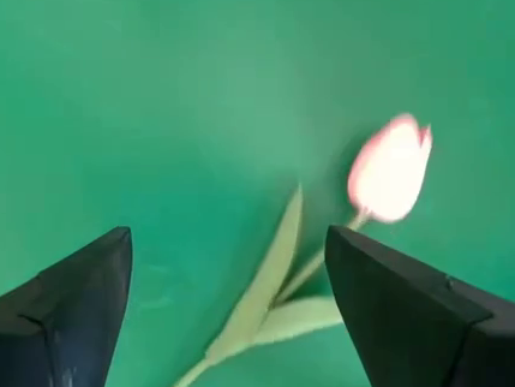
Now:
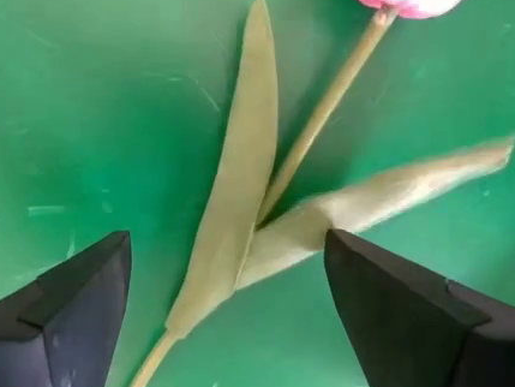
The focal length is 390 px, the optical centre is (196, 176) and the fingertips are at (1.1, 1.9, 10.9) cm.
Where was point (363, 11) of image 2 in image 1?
[351, 213]
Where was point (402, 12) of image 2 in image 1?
[372, 215]
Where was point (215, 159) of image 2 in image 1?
[257, 262]
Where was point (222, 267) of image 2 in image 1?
[246, 327]
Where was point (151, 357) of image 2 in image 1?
[188, 374]
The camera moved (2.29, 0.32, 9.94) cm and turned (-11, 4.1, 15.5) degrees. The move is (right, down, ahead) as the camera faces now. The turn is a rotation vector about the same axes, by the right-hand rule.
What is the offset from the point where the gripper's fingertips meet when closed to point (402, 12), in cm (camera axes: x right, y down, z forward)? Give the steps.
Same point in image 1: (372, 215)
Lens distortion: small
Without the rotation = (372, 215) rotated by (11, -4.1, -15.5) degrees = (335, 97)
Shift in y = 97 - 12 = 85 px
Pixels from centre = 97 - 176 = -79 px
Depth = (focal length * move down - pixels from centre * move ahead) / shift = (390 * 0.32 - (-79) * 9.94) / 85 = (124.8 - (-785.26)) / 85 = 910.06 / 85 = 10.7 cm
Right of the camera = (x - centre x) * depth / focal length = (402 - 196) * 10.7 / 390 = 5.7 cm
Down from the camera = (y - centre y) * depth / focal length = (12 - 176) * 10.7 / 390 = -4.5 cm
From the fingertips = (right, down, depth) - fingertips = (5.7, -4.5, 10.7) - (1.1, 1.9, 10.9) = (4.6, -6.4, -0.2) cm
Between the fingers? no
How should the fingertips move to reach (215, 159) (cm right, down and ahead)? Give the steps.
Same point in image 1: (257, 262)
Lens distortion: small, but the point shifts too little to triangulate reliably
Depth by eye: about 12.3 cm
Right of the camera = (x - centre x) * depth / focal length = (215 - 196) * 12.3 / 390 = 0.6 cm
Down from the camera = (y - centre y) * depth / focal length = (159 - 176) * 12.3 / 390 = -0.5 cm
From the fingertips = (right, down, depth) - fingertips = (0.6, -0.5, 12.3) - (1.1, 1.9, 10.9) = (-0.5, -2.4, 1.4) cm
Between the fingers? no
